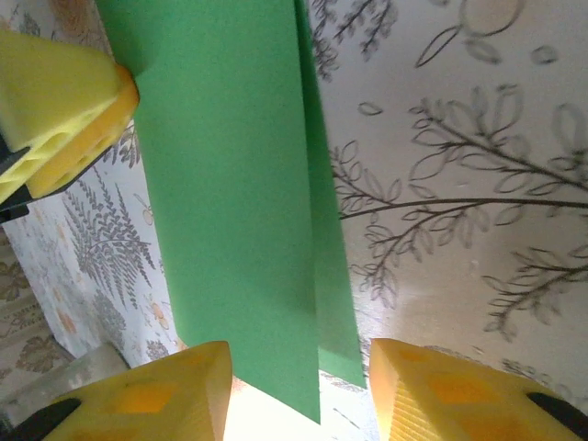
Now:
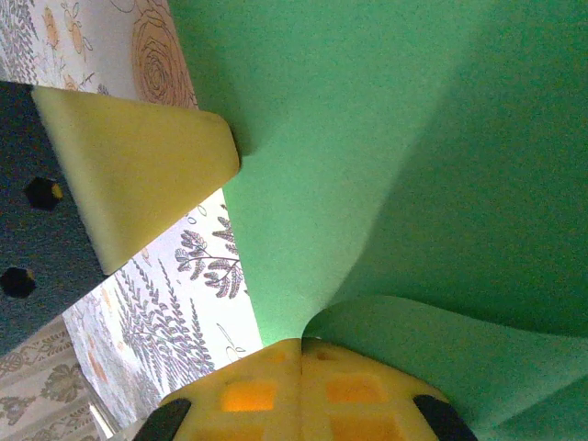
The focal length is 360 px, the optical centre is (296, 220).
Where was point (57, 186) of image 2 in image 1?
out of view
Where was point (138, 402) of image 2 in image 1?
[101, 331]
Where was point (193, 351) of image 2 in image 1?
[125, 235]
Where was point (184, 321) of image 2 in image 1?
[115, 210]
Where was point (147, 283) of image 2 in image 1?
[86, 191]
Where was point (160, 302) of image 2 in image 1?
[98, 204]
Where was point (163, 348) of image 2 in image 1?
[107, 251]
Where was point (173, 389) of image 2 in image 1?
[120, 289]
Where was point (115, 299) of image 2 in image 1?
[67, 228]
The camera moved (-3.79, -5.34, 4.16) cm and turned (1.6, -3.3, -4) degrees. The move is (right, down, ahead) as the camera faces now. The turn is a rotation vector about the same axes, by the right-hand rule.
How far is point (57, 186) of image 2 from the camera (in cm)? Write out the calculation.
In image 1: out of view, so can't triangulate
Depth by eye ~ 6.0 cm
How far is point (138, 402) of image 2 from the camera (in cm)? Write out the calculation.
In image 1: (101, 331)
Lens distortion: small
Without the rotation = (101, 331) rotated by (-1.6, 3.3, 4) degrees = (118, 326)
Shift in y = 326 - 402 = -76 px
Pixels from centre = 326 - 220 = 106 px
Depth = (focal length * move down - pixels from centre * move ahead) / shift = (360 * (-5.34) - 106 * 4.16) / (-76) = (-1922.4 - 440.96) / (-76) = -2363.36 / (-76) = 31.1 cm
